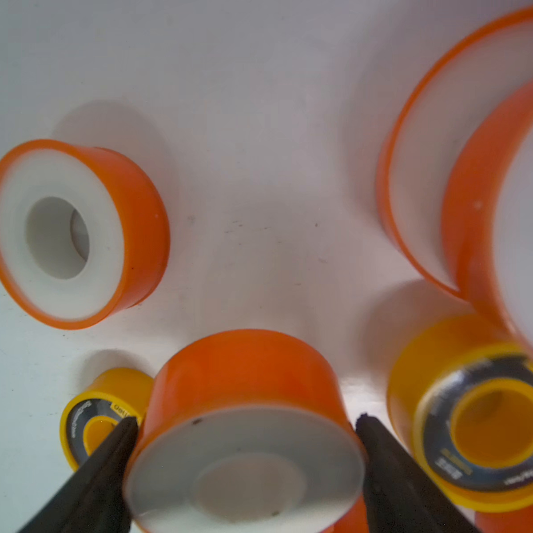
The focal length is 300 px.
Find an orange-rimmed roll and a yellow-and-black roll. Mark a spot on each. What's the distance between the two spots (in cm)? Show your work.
Orange-rimmed roll: at (243, 388), depth ≈ 6.8 cm
Yellow-and-black roll: at (96, 406), depth ≈ 13.7 cm
Gap in the image plane ≈ 7.9 cm
Depth gap = 13.7 − 6.8 = 6.9 cm
Straight-line distance = √(gap in the image plane² + depth gap²) = √(7.9² + 6.9²) = 10.5 cm
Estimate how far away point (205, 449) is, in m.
0.069
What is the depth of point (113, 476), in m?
0.075
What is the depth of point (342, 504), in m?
0.079
